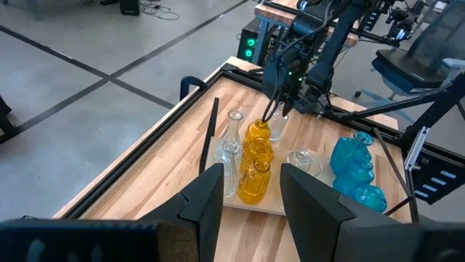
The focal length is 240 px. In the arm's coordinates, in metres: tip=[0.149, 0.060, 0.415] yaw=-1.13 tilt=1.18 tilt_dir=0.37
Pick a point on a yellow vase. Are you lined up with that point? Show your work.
Yellow vase: pixel (256, 177)
Spot straight below the gripper: below the picture
Error right in the picture ≈ 0.087 m
Error up in the picture ≈ 0.227 m
Picture right, in the arm's axes = (cos(yaw), sin(yaw)) = (cos(-1.13), sin(-1.13)) = (0.427, -0.904)
Picture up, in the arm's axes = (-sin(yaw), cos(yaw)) = (0.904, 0.427)
Move = error right × picture right + error up × picture up = 0.087 × (0.427, -0.904) + 0.227 × (0.904, 0.427) = (0.242, 0.018) m
New position = tip + move = (0.149, 0.060) + (0.242, 0.018) = (0.391, 0.078) m
Distance to move = √(0.242² + 0.018²) = 0.243 m
Lined up (within 0.02 m)? 0.243 ≥ 0.02, so no
